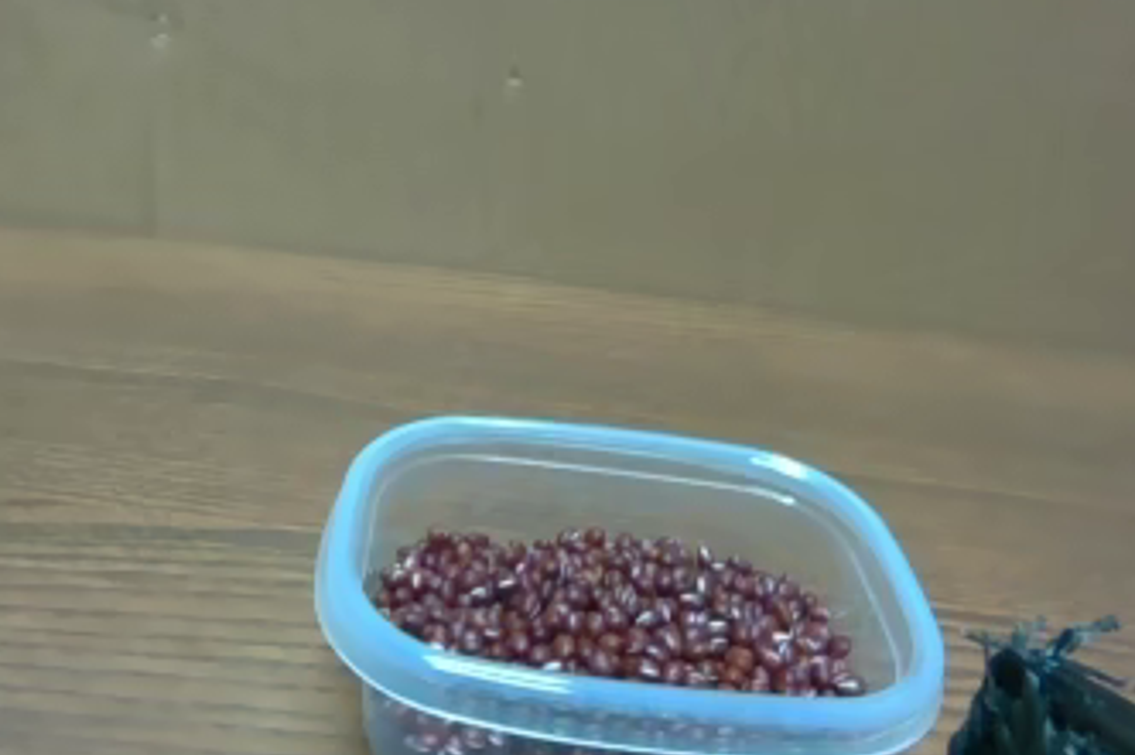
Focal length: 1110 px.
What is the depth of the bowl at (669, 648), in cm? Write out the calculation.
True size ~ 14.7 cm
Endpoints: (319, 610), (941, 679)
Size in the image = sqrt((941 - 319)**2 + (679 - 610)**2) = 626 px
Depth = focal length * true size / size in the image = 1110 * 14.7 / 626 = 26.1 cm
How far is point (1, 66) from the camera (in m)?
0.60
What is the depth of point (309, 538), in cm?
40.0
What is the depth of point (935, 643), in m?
0.27
